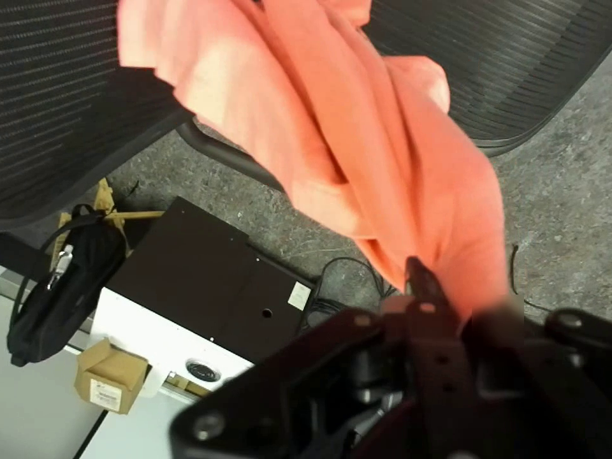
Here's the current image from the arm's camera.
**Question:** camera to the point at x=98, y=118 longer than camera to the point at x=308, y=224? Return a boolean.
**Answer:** False

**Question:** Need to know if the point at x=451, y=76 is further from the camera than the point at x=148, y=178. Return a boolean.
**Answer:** False

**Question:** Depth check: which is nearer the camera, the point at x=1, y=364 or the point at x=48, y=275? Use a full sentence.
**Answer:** Measured from the camera, the closer of the point at x=1, y=364 and the point at x=48, y=275 is the point at x=48, y=275.

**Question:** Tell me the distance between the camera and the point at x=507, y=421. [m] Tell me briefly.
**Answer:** The point at x=507, y=421 is at a depth of 0.09 m.

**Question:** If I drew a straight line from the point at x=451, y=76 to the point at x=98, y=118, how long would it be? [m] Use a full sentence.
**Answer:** A straight line from the point at x=451, y=76 to the point at x=98, y=118 would be 0.49 m long.

